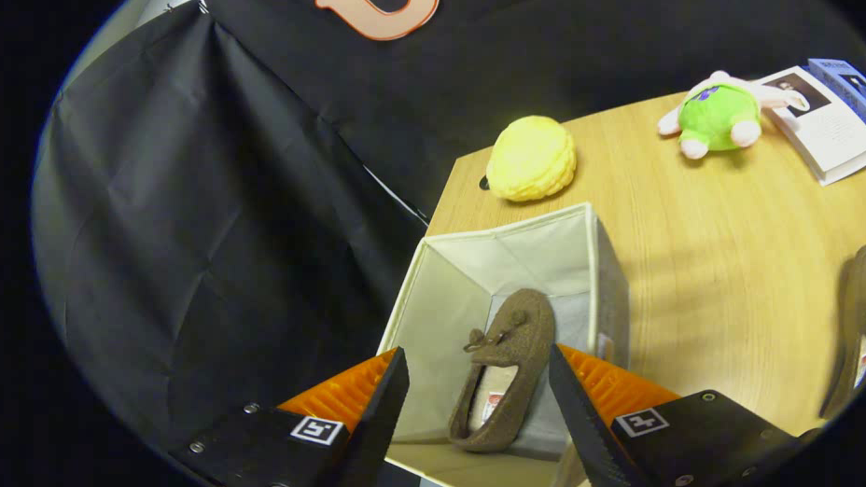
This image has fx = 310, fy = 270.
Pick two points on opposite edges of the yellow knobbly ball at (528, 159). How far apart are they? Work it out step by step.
Real size ≈ 14.3 cm
Edge pixels: (488, 159), (577, 159)
Size in the image = 577 - 488 = 89 px
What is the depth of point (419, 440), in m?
0.245
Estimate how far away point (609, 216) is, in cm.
41.5
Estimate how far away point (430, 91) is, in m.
0.717
